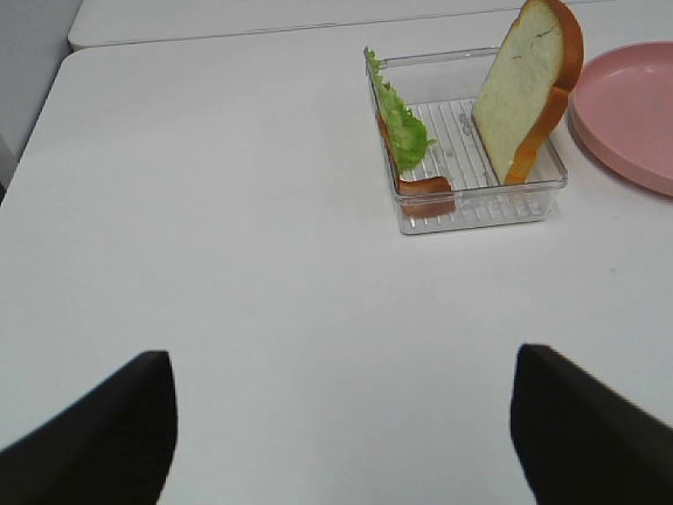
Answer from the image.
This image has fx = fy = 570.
**Question:** Relative to the camera, is point x=311, y=118 nearer than point x=610, y=223? (yes/no)
**Answer:** No

**Question:** I'm trying to figure out if point x=374, y=193 or point x=37, y=110 is closer to the camera. Which?
**Answer:** point x=374, y=193

**Question:** In terms of distance to the camera, which is greater: point x=136, y=258 or point x=265, y=96?
**Answer:** point x=265, y=96

**Question:** Work out how far point x=265, y=96 is from point x=136, y=258. I need it in cm. Just the number.
**Answer:** 23.2

**Question:** Tell me how far into the scene point x=630, y=56 sits, measured from the camera. I need it in cm. Just the number.
**Answer:** 57.4

